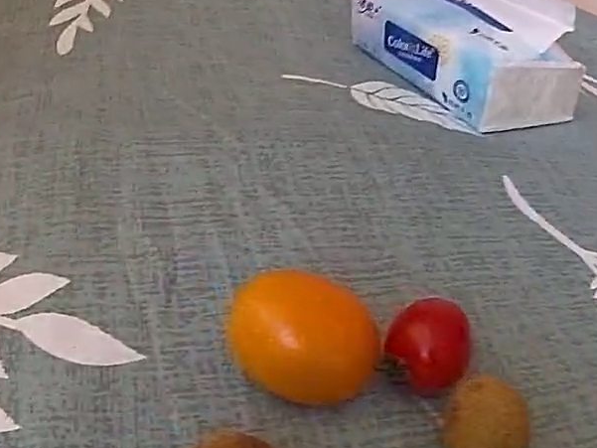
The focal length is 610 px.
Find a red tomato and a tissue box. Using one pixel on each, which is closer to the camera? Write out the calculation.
Red tomato: at (428, 338), depth ≈ 17.3 cm
Tissue box: at (417, 29), depth ≈ 30.8 cm
Compare the depths: 17.3 < 30.8
Closer: red tomato
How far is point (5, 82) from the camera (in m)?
0.30
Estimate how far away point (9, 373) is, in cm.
17.7
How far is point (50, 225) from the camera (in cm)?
22.2
